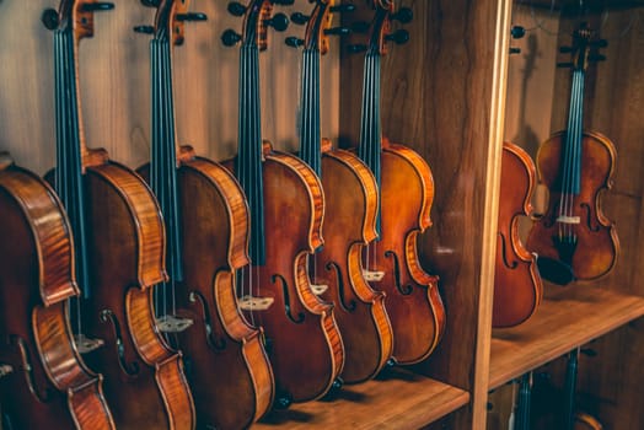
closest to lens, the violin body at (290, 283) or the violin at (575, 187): The violin body
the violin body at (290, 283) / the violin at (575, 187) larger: The violin
